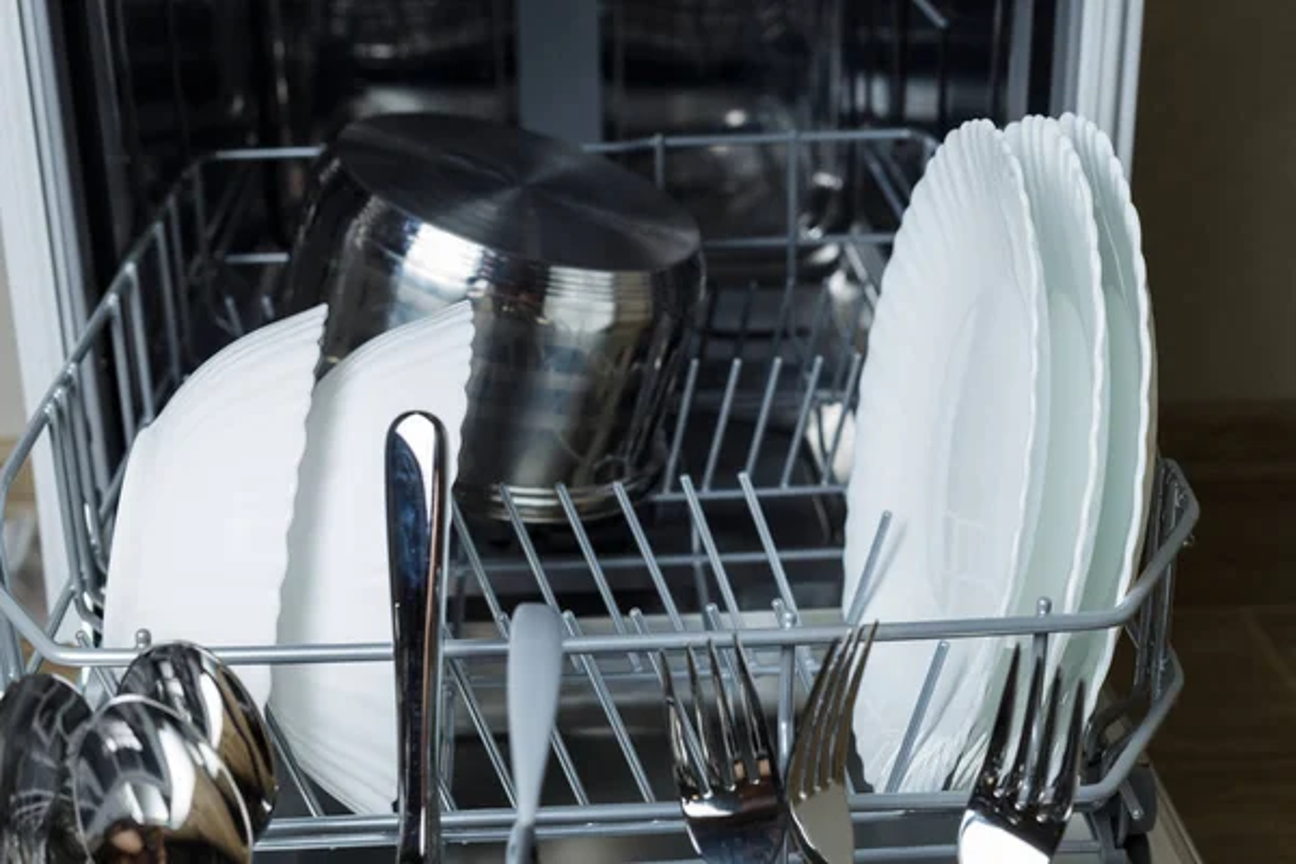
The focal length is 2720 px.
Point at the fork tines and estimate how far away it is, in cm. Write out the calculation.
Position in the image: (830, 716)
Edge pixels: (802, 798), (858, 627)
Span in pixels = √((858 − 802)² + (798 − 627)²) = 180 px
Actual span ≈ 5.7 cm
Distance = focal length × actual span / span in pixels = 2720 × 5.7 / 180 = 86.1 cm
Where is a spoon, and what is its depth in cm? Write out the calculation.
Position in the image: (212, 716)
Edge pixels: (154, 646), (277, 795)
Span in pixels = √((277 − 154)² + (795 − 646)²) = 193 px
Actual span ≈ 6.1 cm
Distance = focal length × actual span / span in pixels = 2720 × 6.1 / 193 = 86.0 cm
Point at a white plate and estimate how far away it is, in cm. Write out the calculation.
Position in the image: (947, 439)
Edge pixels: (908, 789), (986, 122)
Span in pixels = √((986 − 908)² + (789 − 122)²) = 672 px
Actual span ≈ 24.5 cm
Distance = focal length × actual span / span in pixels = 2720 × 24.5 / 672 = 99.2 cm
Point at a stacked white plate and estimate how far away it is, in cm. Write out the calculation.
Position in the image: (999, 428)
Edge pixels: (940, 785), (1044, 117)
Span in pixels = √((1044 − 940)² + (785 − 117)²) = 676 px
Actual span ≈ 23.6 cm
Distance = focal length × actual span / span in pixels = 2720 × 23.6 / 676 = 95.0 cm
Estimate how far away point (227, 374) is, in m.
0.912
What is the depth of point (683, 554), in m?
1.120
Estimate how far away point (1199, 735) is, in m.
1.242
